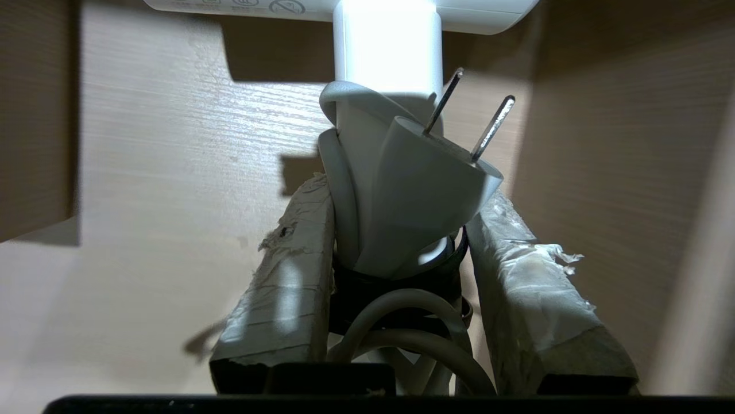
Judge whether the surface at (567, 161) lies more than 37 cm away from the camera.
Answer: no
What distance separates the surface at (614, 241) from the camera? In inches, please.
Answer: 5.4
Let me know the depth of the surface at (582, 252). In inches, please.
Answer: 6.1
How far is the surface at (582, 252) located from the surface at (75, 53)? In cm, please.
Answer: 24.9
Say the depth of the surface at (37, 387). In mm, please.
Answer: 192
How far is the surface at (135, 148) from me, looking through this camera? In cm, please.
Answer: 18.2
